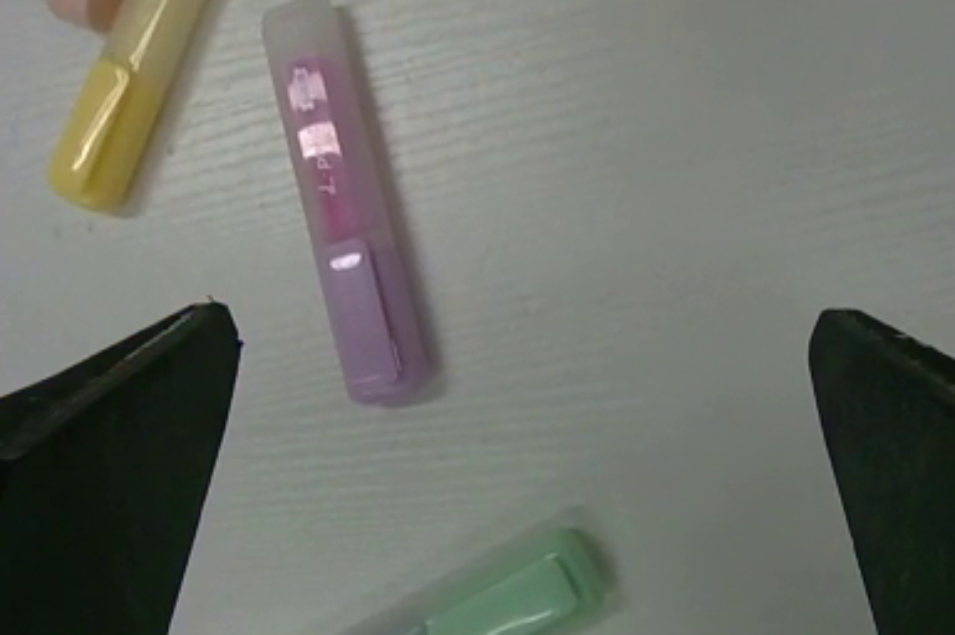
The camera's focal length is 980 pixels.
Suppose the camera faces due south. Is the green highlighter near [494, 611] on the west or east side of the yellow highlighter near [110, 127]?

west

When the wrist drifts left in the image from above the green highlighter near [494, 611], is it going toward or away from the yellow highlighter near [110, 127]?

toward

